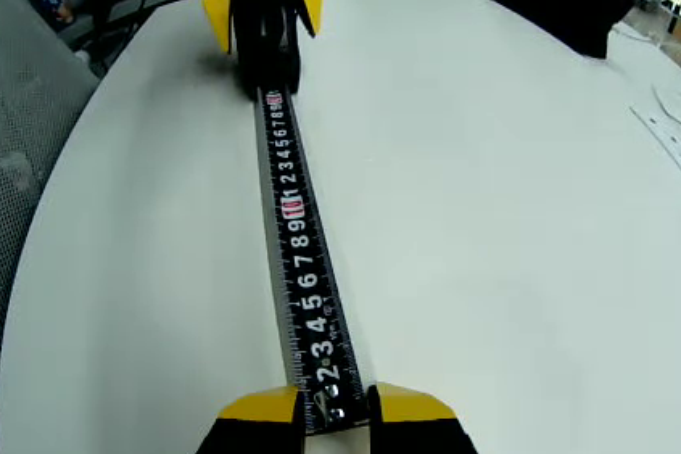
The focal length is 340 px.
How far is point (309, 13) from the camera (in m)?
0.219
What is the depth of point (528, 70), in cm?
27.9
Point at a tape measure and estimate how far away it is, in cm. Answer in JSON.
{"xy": [311, 322], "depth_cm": 13.6}
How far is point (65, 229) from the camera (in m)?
0.177
